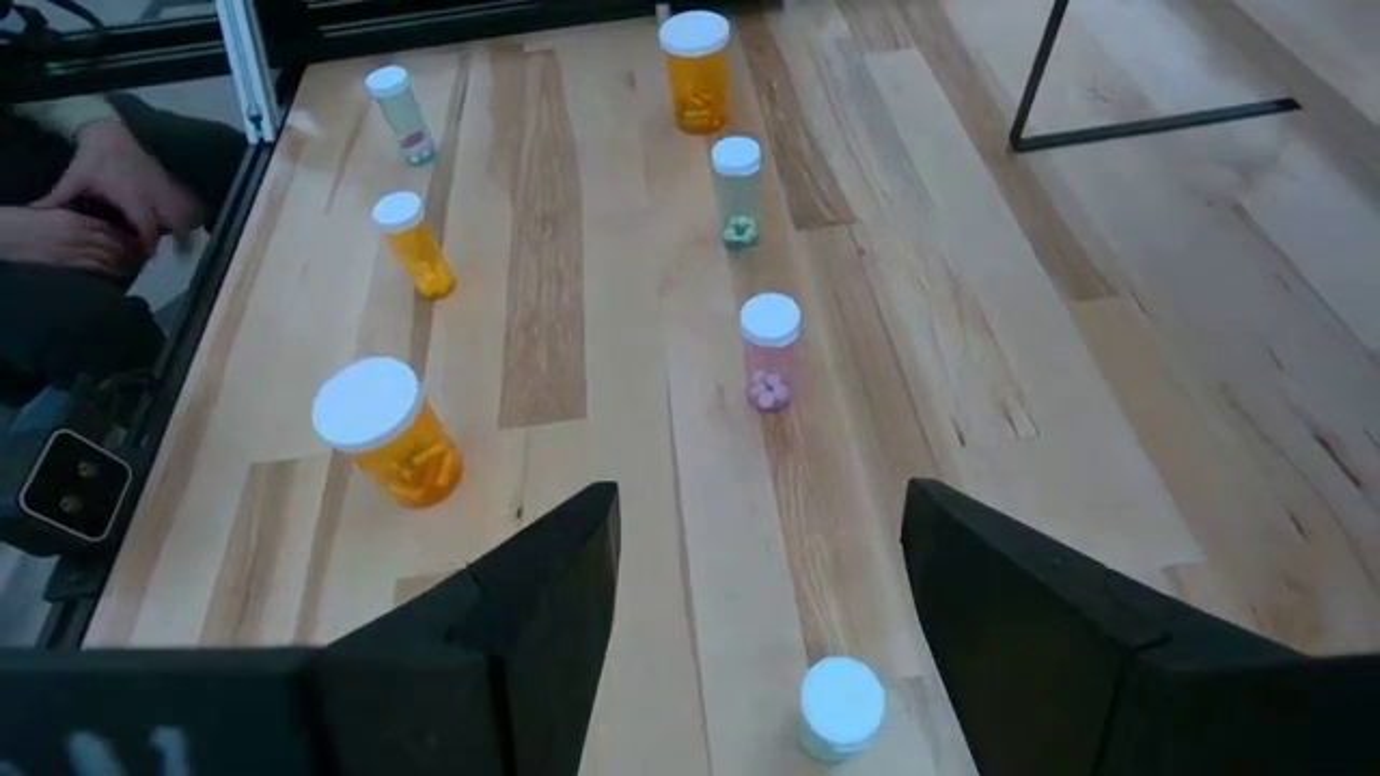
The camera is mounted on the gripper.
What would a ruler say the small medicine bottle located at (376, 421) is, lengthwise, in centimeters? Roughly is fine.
around 7 centimeters
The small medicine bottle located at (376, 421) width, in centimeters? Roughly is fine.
Somewhere near 4 centimeters.
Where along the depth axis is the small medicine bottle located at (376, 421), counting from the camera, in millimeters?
Around 290 millimeters.
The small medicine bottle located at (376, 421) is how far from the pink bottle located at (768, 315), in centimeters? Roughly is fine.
About 17 centimeters apart.
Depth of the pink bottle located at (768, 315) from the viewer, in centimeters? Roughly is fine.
31 centimeters, roughly.
